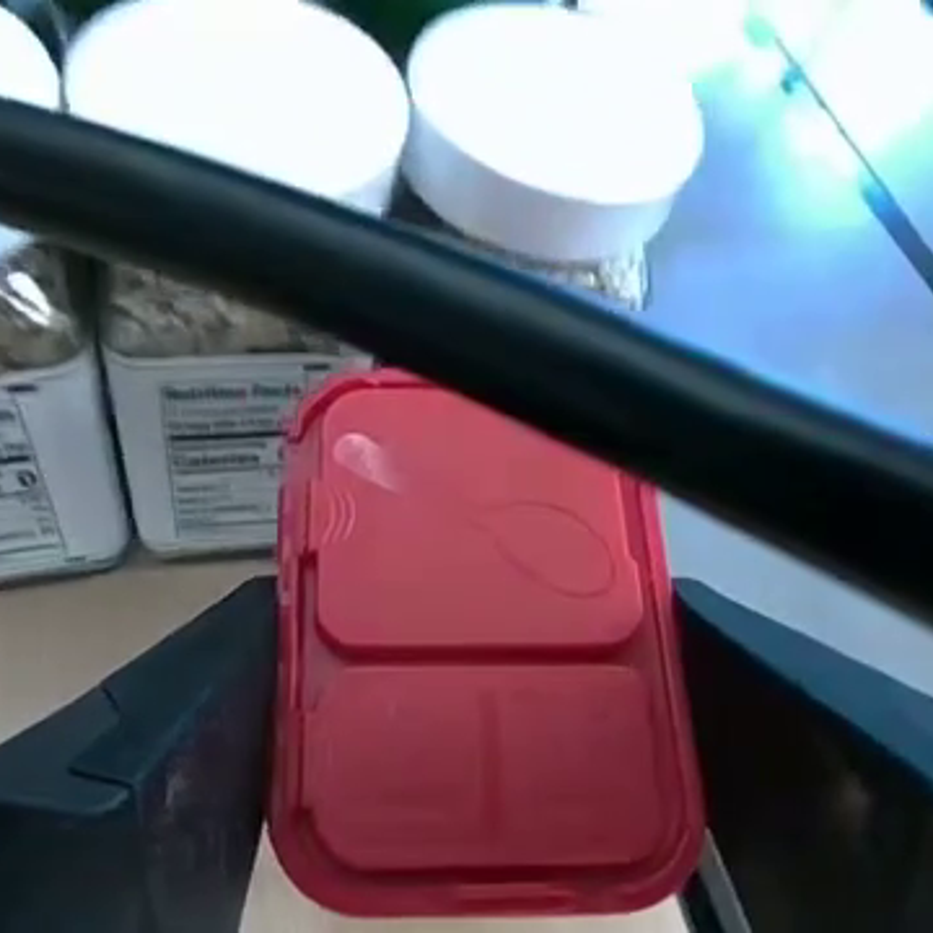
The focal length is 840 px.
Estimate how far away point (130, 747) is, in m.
0.06
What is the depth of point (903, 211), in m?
1.78
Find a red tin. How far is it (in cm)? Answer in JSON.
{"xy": [488, 646], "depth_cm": 9.2}
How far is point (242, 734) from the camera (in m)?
0.08
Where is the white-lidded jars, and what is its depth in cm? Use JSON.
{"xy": [242, 104], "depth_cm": 10.5}
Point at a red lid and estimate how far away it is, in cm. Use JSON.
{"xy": [327, 776], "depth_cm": 8.5}
